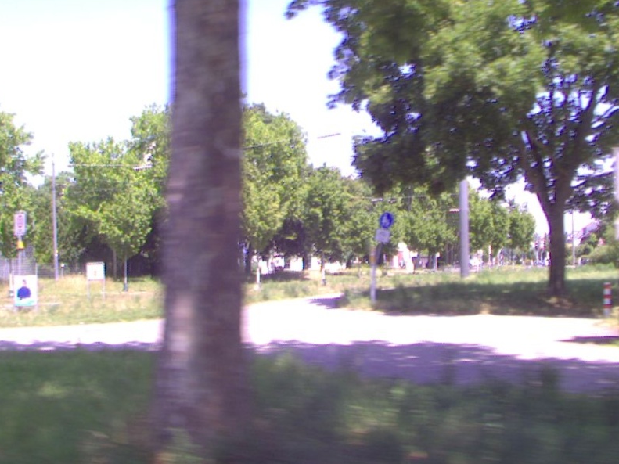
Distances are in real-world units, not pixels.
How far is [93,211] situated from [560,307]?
42030mm

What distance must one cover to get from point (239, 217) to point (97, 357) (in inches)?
341

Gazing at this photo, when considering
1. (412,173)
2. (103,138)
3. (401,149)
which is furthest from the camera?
(103,138)

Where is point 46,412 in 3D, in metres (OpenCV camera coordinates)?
(-2.58, 1.71, 7.47)

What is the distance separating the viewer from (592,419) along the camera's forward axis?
6692mm

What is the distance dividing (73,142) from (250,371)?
57075mm

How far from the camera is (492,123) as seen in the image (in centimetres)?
1992

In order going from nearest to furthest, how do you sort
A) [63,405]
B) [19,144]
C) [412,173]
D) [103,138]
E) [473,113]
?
[63,405] → [473,113] → [412,173] → [19,144] → [103,138]

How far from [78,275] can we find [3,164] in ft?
37.2

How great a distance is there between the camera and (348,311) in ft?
74.4

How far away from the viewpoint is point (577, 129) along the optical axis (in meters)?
28.2

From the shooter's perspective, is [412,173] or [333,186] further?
[333,186]

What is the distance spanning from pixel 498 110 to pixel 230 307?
53.8ft

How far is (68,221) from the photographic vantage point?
68173mm

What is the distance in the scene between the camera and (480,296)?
1006 inches

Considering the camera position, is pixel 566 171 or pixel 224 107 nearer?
pixel 224 107

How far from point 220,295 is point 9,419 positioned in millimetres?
3558

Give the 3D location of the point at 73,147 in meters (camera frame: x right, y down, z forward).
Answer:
(-17.97, -6.13, 58.79)

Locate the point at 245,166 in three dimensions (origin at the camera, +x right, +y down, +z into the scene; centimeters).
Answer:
(-42, -41, 503)

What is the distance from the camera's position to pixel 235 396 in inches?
187

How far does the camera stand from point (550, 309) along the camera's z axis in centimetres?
2245

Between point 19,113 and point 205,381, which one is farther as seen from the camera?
point 19,113

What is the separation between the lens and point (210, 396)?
469 cm
